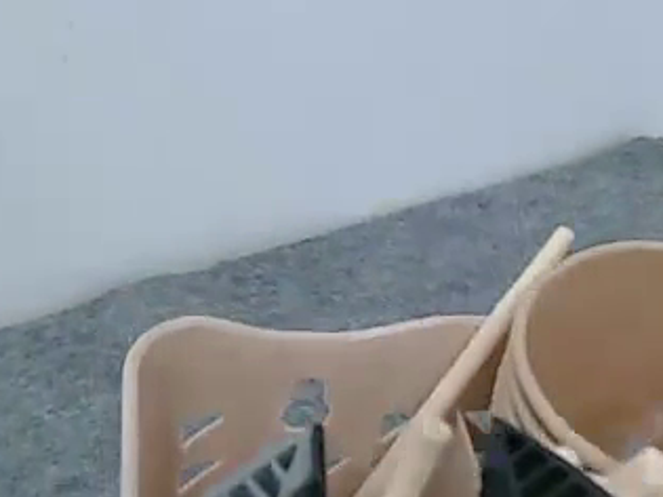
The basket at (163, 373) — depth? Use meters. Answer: 0.200 meters
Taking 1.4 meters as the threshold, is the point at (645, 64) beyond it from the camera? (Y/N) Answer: N
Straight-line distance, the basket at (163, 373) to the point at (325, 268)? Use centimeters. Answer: 30.4 centimeters
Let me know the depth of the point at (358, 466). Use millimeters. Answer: 225 millimeters
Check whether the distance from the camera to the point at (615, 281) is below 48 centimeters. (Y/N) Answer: Y
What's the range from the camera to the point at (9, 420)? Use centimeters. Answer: 38.7 centimeters
